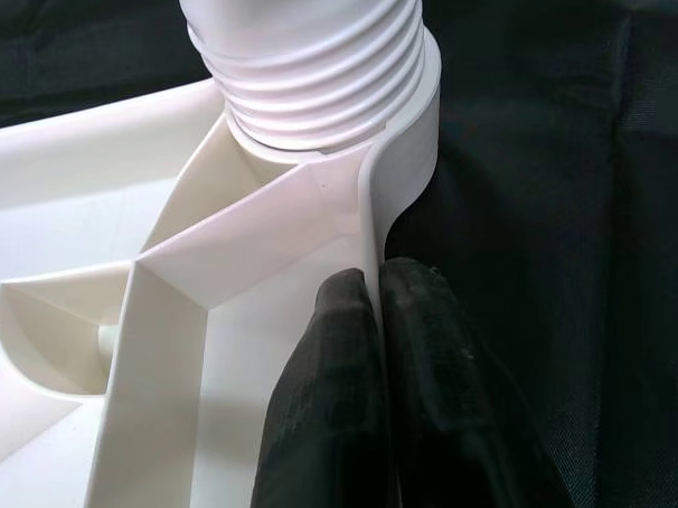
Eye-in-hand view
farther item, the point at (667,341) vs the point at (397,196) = point at (397,196)
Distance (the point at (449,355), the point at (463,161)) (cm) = 8.2
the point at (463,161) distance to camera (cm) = 13.0
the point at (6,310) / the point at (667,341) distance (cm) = 17.0
